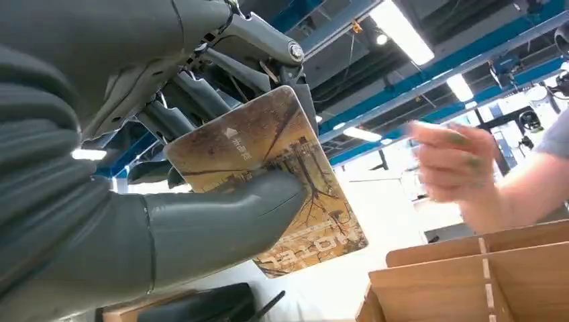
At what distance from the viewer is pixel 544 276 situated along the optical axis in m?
0.200

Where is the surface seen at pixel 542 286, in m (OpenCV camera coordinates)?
(0.176, 0.084, 0.201)

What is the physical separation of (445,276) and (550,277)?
0.215ft

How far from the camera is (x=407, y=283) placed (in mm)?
253

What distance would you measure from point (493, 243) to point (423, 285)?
70 millimetres

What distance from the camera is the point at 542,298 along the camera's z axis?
0.661 feet

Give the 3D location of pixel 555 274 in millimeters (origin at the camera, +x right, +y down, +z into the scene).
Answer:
(181, 74, 197)

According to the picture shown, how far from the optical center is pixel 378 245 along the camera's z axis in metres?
0.382

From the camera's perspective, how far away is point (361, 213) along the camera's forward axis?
38.8cm

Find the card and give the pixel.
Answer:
(276, 139)

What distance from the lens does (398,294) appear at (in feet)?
0.844

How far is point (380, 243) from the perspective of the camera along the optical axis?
15.18 inches

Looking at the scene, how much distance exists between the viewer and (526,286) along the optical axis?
0.674 ft
